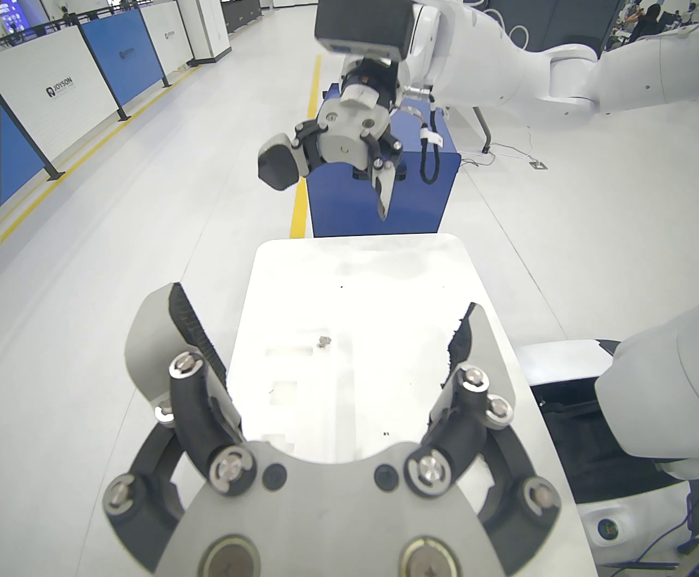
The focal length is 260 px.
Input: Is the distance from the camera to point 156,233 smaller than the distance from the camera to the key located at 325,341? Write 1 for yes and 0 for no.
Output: 0
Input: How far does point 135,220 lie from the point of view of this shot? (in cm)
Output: 186.8
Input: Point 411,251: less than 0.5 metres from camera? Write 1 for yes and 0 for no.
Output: 0
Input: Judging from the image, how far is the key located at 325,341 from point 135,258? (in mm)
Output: 1699
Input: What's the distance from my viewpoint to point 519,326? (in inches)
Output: 50.4
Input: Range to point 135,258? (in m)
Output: 1.626
